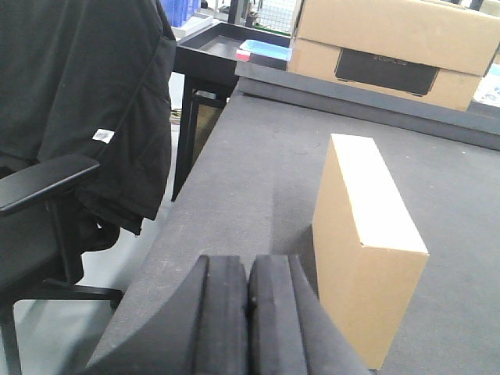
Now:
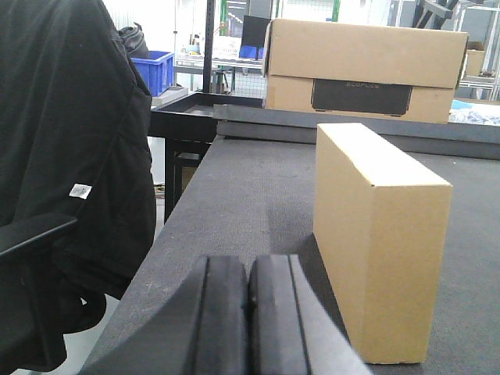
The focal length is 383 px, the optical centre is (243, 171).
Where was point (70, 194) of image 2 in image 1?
[94, 137]
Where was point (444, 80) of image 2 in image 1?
[473, 67]
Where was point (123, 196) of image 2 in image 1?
[142, 143]
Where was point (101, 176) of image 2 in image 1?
[123, 123]
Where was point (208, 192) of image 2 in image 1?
[222, 164]
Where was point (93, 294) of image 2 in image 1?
[108, 224]
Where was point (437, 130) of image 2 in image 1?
[455, 116]
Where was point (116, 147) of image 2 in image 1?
[139, 95]
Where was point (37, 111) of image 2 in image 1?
[65, 49]
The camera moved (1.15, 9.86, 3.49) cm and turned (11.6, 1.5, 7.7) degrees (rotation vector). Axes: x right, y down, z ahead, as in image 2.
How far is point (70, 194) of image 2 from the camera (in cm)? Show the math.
Same point in image 1: (94, 137)
Lens distortion: small
Corrected for the turn = (94, 137) rotated by (-11.6, -1.5, -7.7) degrees = (83, 236)
Parallax in y = 236 - 194 = 42 px
Pixels from centre = 236 - 171 = 65 px
Depth = (focal length × move down - pixels from centre × move ahead) / parallax = (383 × 9.86 - 65 × 3.49) / 42 = (3776.38 - 226.85) / 42 = 3549.53 / 42 = 84.5 cm
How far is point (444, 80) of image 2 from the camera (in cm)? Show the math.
Same point in image 1: (473, 67)
Lens distortion: small
Corrected for the turn = (473, 67) rotated by (-11.6, -1.5, -7.7) degrees = (441, 120)
Parallax in y = 120 - 80 = 40 px
Pixels from centre = 120 - 171 = -51 px
Depth = (focal length × move down - pixels from centre × move ahead) / parallax = (383 × 9.86 - (-51) × 3.49) / 40 = (3776.38 - (-177.99)) / 40 = 3954.37 / 40 = 98.9 cm
